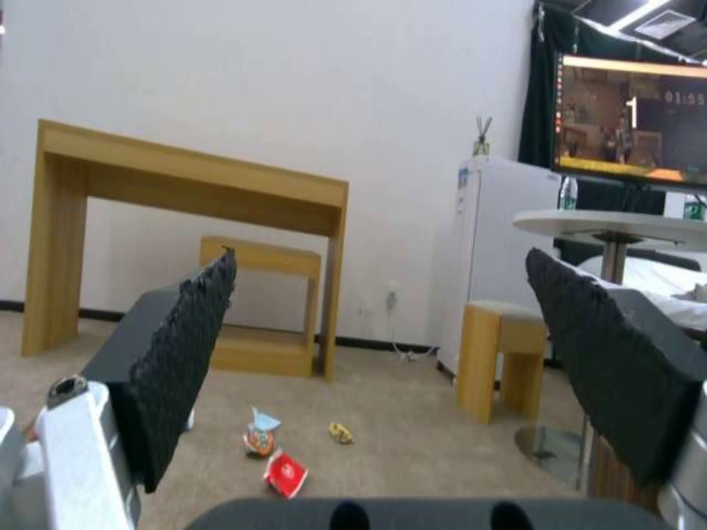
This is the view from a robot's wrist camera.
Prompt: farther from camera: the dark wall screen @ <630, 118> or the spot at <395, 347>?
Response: The spot at <395, 347>

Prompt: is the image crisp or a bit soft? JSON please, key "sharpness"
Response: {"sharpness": "a bit soft"}

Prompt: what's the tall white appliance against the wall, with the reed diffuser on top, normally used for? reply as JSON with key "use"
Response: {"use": "keeping food and drinks cold"}

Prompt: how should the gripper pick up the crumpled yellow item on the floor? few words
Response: Pinch gently from above

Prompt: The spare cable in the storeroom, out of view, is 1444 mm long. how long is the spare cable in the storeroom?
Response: The spare cable is 1444 mm long.

